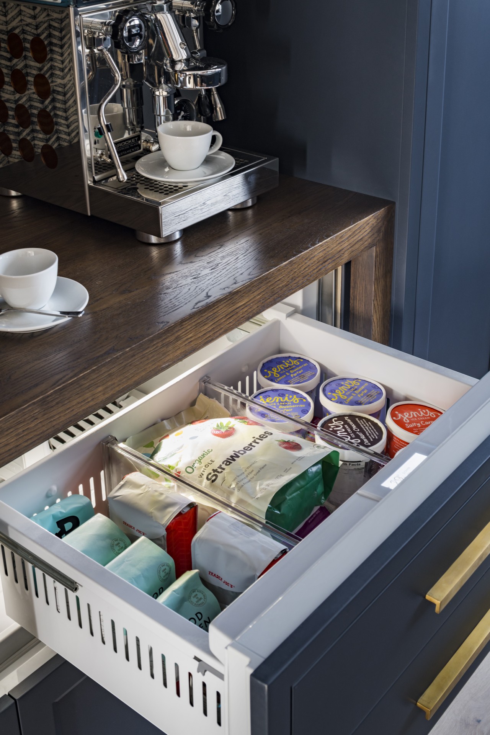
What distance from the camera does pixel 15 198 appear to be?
1.22m

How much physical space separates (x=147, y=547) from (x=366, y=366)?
0.45m

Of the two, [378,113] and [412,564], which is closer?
[412,564]

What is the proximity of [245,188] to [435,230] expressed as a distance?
0.36 meters

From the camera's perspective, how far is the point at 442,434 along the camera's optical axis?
0.76m

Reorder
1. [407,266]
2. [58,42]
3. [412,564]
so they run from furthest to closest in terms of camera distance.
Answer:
[407,266]
[58,42]
[412,564]

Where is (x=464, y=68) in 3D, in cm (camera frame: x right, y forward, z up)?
(35, 119, 48)

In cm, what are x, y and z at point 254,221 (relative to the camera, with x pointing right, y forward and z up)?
(1, 113, 22)

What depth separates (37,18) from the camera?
1.01 m

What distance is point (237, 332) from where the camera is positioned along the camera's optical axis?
1225 mm

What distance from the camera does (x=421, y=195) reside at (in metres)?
1.21

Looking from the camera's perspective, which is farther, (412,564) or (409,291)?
(409,291)

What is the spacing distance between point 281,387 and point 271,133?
1.62 feet

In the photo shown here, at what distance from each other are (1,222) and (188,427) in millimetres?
458

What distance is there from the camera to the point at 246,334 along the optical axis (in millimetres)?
1165

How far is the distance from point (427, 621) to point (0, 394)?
48 cm

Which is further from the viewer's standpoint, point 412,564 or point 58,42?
point 58,42

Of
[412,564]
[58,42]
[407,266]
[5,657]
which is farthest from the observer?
[407,266]

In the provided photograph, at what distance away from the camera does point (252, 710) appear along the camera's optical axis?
0.53 metres

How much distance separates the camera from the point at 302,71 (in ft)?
3.93

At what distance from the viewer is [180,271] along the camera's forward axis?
990 millimetres

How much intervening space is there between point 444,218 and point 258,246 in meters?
0.41

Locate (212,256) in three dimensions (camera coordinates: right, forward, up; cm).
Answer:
(-4, 103, 15)
